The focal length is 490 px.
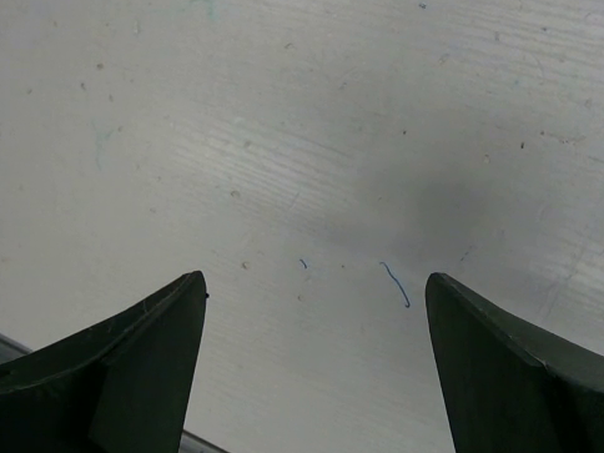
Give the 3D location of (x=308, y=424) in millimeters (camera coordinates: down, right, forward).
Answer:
(104, 4, 255)

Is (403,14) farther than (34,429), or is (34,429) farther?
(403,14)

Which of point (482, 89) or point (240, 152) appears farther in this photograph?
point (240, 152)

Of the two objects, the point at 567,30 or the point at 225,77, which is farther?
the point at 225,77

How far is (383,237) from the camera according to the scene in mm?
215

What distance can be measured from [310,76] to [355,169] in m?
0.044

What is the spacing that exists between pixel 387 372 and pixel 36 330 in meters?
0.223

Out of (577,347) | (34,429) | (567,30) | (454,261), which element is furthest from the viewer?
(454,261)

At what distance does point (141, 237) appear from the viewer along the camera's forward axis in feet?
0.864

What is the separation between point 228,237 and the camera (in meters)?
0.244

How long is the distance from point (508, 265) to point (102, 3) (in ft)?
0.726

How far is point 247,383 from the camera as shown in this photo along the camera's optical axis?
0.862 feet

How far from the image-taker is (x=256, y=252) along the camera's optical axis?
24.0 centimetres

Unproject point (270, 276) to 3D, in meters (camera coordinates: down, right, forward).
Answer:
(0.024, -0.015, 0.241)

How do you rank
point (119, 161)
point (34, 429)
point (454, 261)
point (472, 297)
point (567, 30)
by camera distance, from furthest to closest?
point (119, 161), point (454, 261), point (567, 30), point (472, 297), point (34, 429)

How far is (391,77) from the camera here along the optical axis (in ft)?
0.646

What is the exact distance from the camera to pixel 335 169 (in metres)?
0.215

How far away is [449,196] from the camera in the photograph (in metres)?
0.200

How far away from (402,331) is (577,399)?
16.2 centimetres

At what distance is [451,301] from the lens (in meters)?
0.125

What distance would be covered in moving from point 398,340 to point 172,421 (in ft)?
0.429

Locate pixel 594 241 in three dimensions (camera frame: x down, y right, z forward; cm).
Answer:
(0.6, 11.3, 18.4)

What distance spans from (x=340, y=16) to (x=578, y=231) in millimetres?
127
